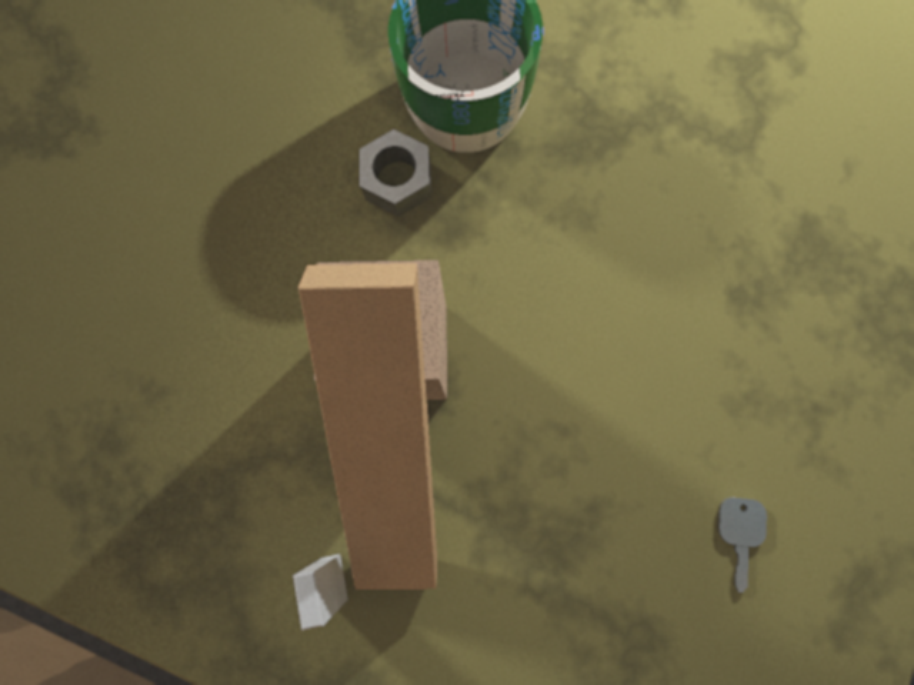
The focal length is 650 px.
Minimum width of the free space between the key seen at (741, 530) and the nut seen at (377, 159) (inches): 9.2 inches
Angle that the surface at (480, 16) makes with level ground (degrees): 86 degrees
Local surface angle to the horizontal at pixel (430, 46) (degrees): 82 degrees
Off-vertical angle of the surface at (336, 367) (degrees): 45 degrees
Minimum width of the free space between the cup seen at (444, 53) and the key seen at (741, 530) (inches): 9.2 inches
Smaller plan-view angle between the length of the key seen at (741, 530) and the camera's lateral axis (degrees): 84 degrees
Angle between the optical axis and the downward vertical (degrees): 11 degrees
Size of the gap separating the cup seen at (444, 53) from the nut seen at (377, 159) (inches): 0.3 inches
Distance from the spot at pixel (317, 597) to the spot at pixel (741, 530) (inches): 8.5 inches
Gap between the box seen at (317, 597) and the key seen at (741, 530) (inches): 7.8 inches
